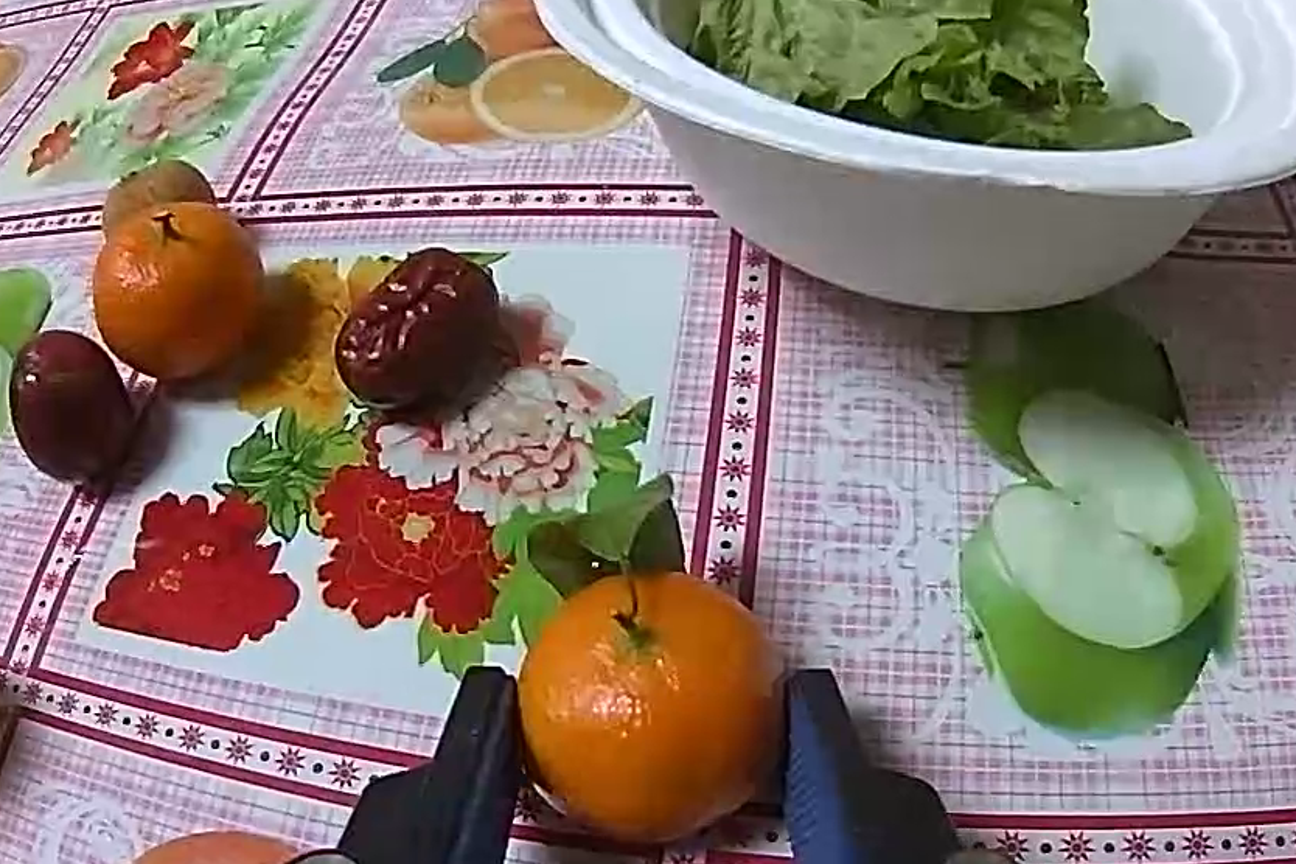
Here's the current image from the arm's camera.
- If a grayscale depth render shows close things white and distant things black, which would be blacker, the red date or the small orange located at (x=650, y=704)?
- The red date.
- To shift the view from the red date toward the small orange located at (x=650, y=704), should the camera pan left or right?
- Right.
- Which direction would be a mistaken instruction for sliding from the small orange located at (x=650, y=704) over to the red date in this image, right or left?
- Right.
